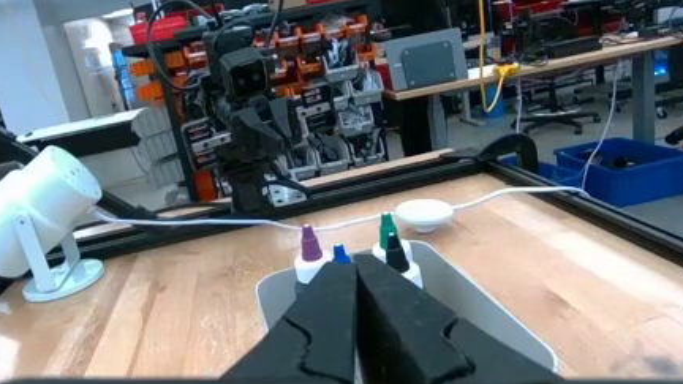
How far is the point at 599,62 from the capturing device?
2474mm

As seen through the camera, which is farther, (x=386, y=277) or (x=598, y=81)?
(x=598, y=81)

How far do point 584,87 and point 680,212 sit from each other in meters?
1.848

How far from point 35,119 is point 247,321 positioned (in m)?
4.825

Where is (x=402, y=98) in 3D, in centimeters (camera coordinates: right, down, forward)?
(26.2, -40.9, 227.1)

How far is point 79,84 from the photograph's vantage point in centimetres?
448.0

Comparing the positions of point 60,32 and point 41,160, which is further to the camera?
point 60,32

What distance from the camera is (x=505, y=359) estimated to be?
63mm

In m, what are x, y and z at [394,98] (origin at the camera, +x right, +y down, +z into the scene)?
(0.227, -0.408, 2.262)

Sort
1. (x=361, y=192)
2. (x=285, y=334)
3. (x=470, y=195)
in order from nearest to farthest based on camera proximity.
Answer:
(x=285, y=334) → (x=470, y=195) → (x=361, y=192)

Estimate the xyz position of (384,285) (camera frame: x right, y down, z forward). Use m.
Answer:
(0.007, 0.016, 0.087)

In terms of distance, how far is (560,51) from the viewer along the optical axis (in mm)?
2568

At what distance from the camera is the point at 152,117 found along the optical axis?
2.556m

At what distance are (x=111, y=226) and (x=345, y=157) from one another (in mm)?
1612

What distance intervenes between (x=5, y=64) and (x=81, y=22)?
0.753 metres

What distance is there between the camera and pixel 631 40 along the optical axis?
2643mm

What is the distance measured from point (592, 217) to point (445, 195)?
203mm

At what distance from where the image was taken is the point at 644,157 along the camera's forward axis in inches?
101.92

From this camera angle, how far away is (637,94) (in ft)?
9.151

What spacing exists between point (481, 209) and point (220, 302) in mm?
345

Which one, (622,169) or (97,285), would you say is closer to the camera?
(97,285)

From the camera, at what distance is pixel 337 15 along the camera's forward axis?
2207 mm

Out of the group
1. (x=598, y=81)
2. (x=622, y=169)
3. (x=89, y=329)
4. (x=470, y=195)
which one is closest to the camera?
(x=89, y=329)
